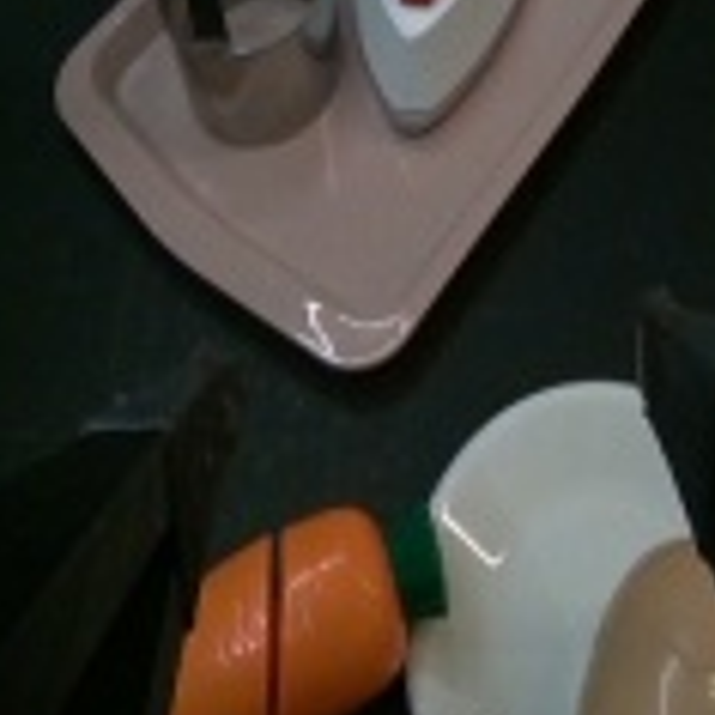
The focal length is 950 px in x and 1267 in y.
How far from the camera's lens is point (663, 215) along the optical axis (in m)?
0.303

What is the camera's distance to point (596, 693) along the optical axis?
0.704ft

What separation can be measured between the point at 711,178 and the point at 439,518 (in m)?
0.130

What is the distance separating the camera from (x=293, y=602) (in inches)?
9.16

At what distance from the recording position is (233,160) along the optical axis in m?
0.333

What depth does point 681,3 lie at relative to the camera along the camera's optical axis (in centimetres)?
33.7

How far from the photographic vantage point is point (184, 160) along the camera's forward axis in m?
0.336

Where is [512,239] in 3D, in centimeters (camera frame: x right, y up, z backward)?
(5.1, 2.9, -30.7)

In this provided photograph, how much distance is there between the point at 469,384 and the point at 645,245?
2.66 inches

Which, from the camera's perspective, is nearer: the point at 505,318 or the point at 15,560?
the point at 15,560

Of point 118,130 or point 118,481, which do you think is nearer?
point 118,481

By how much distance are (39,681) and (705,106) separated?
0.300 m

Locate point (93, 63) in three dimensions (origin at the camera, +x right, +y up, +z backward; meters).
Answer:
(-0.096, 0.081, -0.349)

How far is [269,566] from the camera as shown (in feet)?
0.778

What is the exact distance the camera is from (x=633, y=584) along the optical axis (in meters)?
0.218

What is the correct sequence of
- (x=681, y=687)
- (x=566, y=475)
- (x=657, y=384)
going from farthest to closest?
(x=566, y=475), (x=681, y=687), (x=657, y=384)

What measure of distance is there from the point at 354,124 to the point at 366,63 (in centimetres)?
1.9

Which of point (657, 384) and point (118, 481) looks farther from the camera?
point (657, 384)

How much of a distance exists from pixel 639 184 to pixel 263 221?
4.96 inches

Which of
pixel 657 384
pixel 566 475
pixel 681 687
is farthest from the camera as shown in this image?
pixel 566 475

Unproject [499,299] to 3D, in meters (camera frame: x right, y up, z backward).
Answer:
(0.045, 0.014, -0.299)

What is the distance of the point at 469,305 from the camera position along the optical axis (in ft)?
0.983

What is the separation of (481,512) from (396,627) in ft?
0.134
